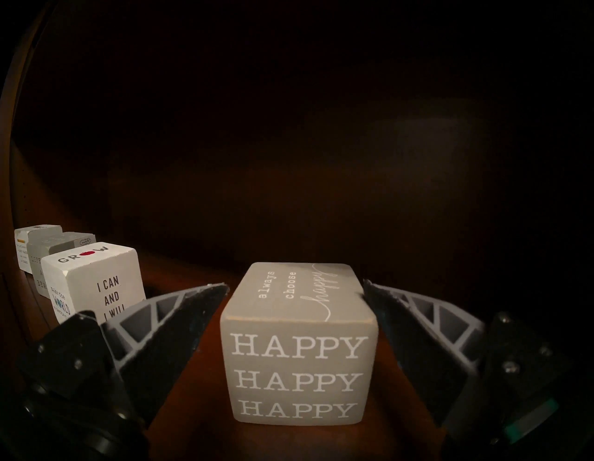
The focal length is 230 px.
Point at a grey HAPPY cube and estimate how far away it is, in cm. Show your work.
Position in the image: (297, 360)
Endpoints: (221, 343), (376, 345)
Span in pixels = √((376 − 221)² + (345 − 343)²) = 155 px
Physical span ≈ 7.0 cm
Depth = focal length × physical span / span in pixels = 230 × 7.0 / 155 = 10.4 cm
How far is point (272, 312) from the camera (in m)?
0.099
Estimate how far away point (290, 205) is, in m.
0.332
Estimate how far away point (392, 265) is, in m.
0.280
